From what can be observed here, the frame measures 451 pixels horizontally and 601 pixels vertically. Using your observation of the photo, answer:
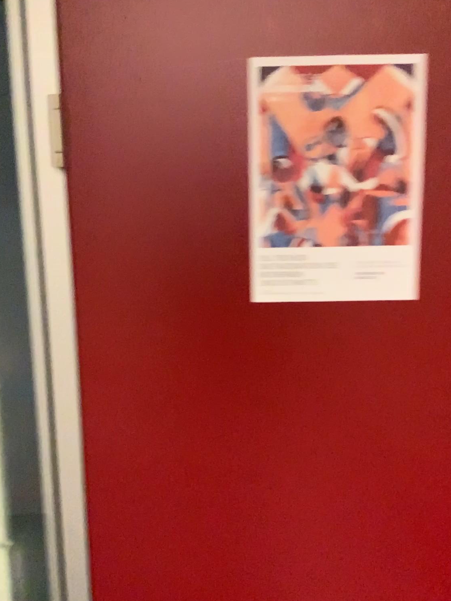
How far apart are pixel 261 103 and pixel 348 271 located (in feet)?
1.09

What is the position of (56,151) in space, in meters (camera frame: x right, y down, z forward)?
(-0.30, -0.26, 1.14)

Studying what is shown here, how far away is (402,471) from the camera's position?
1.23m

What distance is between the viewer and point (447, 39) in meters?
1.09

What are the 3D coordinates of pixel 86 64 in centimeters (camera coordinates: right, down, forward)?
(-24, -40, 112)

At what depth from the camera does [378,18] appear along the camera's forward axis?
1.10 metres

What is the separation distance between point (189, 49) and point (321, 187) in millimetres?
324

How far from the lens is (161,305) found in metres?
1.18

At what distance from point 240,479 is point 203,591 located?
0.81 feet

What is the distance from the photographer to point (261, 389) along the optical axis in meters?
1.20

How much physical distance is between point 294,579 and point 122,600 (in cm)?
35

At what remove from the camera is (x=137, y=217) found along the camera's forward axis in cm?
115

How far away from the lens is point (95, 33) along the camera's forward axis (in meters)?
1.11

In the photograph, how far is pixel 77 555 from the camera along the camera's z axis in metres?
1.27

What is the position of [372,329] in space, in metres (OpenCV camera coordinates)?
(0.27, 0.05, 1.17)

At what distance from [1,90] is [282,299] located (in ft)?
6.43

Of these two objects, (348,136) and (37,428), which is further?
(37,428)

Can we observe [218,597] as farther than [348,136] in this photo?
Yes

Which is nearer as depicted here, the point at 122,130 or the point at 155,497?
the point at 122,130

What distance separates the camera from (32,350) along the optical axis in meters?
1.20

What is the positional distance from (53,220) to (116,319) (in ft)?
0.69
